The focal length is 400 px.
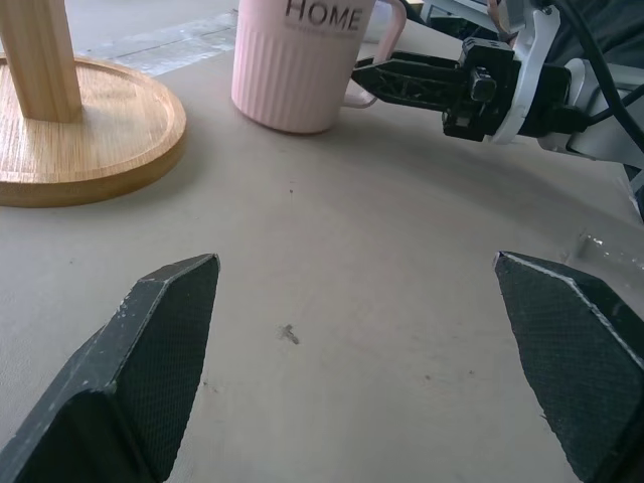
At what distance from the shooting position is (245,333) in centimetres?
15.8

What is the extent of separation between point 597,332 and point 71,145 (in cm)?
22.5

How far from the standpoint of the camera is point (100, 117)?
0.22 meters

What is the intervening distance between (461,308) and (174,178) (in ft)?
0.54

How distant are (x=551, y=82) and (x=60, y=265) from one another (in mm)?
290

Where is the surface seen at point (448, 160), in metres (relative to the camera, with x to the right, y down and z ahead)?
(0.097, -0.064, 0.305)

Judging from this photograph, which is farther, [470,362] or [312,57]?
[312,57]

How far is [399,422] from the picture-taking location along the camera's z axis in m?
0.15

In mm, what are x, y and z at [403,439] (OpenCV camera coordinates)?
(29, 72, 143)

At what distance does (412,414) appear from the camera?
0.497ft

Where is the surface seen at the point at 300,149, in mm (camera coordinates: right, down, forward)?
(-15, -62, 265)

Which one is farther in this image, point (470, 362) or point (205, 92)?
point (205, 92)

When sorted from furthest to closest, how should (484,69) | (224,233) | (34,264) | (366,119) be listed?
(366,119) > (484,69) > (224,233) > (34,264)

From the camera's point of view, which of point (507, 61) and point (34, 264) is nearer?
point (34, 264)

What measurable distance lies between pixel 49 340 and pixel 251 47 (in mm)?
198

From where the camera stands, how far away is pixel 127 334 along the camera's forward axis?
6.3cm

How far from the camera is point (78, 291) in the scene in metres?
0.15

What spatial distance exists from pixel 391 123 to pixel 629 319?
0.29 meters

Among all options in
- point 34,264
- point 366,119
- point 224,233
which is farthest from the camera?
point 366,119

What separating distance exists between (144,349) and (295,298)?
0.12 metres

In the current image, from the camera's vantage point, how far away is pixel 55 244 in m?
0.16

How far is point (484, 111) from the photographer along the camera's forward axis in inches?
10.00

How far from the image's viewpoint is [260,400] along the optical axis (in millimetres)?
140
